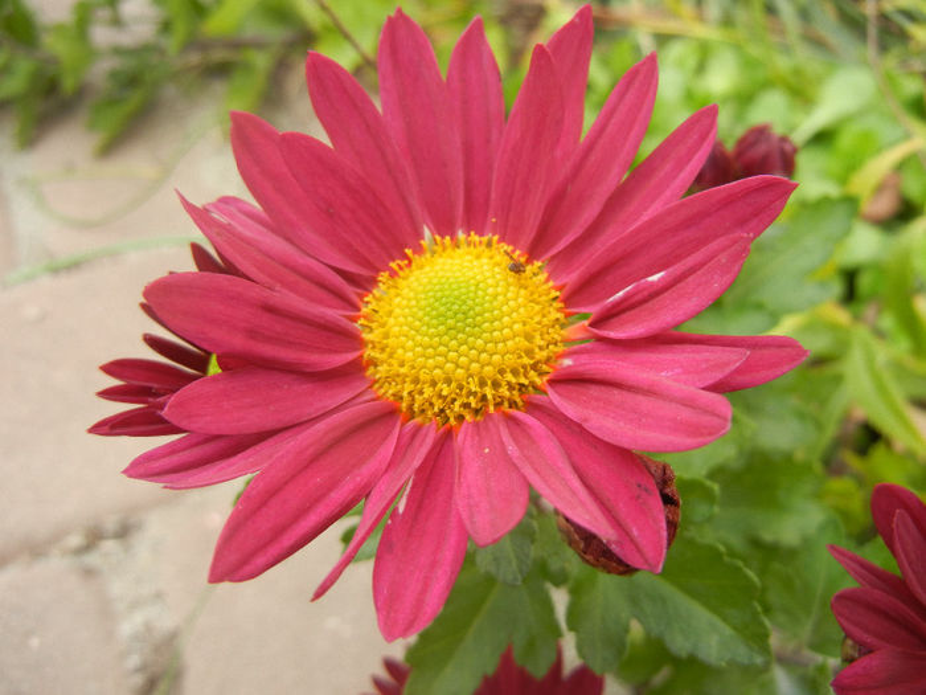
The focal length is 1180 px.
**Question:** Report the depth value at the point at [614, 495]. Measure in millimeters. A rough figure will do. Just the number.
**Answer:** 100

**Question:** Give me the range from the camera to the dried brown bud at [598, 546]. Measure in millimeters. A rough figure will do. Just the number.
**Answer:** 103

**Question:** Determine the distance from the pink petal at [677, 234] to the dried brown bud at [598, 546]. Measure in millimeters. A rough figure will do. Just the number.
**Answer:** 29

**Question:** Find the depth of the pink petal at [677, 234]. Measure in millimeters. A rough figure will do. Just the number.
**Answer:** 107

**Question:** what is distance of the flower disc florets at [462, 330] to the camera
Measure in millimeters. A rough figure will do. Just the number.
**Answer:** 119

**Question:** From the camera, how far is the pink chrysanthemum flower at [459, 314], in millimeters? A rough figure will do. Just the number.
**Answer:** 120

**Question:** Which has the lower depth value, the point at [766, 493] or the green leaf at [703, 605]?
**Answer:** green leaf at [703, 605]

